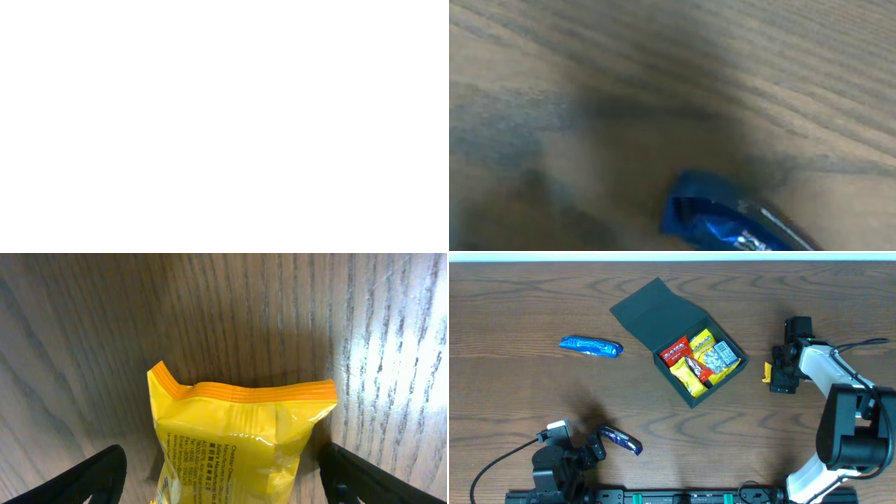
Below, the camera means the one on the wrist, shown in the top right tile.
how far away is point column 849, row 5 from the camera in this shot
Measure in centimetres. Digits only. 25
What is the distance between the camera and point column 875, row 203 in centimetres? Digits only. 22
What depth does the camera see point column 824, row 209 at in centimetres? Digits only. 22
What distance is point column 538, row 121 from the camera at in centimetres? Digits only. 20
